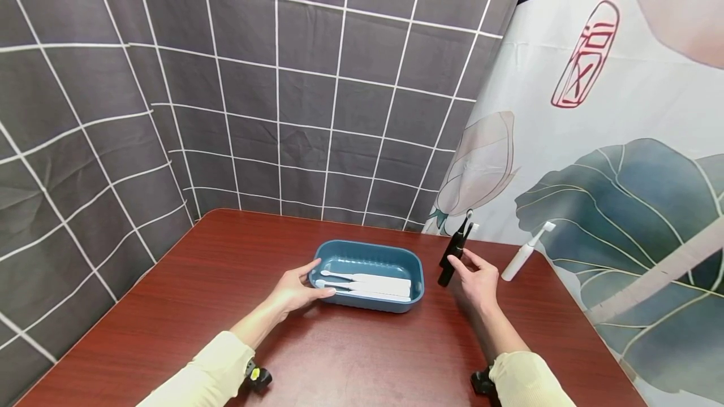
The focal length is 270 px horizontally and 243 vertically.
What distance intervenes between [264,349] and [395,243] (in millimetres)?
421

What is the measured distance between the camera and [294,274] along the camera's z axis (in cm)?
51.6

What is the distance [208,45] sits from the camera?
0.531 m

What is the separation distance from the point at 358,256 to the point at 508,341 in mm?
346

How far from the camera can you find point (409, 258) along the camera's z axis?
0.628 metres

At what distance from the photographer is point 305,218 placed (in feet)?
2.609

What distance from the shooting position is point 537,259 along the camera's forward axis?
0.751 meters

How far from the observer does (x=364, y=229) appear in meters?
0.791

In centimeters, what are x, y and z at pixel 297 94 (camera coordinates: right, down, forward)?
(-13.2, -26.4, 57.7)

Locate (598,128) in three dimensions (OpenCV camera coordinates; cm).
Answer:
(55.1, -19.1, 60.9)

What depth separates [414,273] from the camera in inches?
24.06

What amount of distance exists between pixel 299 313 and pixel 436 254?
392mm

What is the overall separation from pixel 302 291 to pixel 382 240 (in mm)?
331

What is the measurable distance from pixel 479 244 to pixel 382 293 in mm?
376

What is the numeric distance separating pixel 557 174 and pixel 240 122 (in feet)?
2.608

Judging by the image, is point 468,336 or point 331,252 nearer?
point 468,336

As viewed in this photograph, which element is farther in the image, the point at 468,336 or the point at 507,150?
the point at 507,150

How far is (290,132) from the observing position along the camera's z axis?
632 mm

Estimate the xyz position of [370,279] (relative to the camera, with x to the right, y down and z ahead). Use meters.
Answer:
(0.028, 0.196, 0.617)

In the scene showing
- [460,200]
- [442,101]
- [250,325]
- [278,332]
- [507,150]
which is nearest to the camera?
[250,325]

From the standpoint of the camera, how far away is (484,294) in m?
0.504

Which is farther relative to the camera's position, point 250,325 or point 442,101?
point 442,101

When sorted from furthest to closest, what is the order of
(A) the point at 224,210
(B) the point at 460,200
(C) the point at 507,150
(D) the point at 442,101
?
(A) the point at 224,210 → (B) the point at 460,200 → (C) the point at 507,150 → (D) the point at 442,101
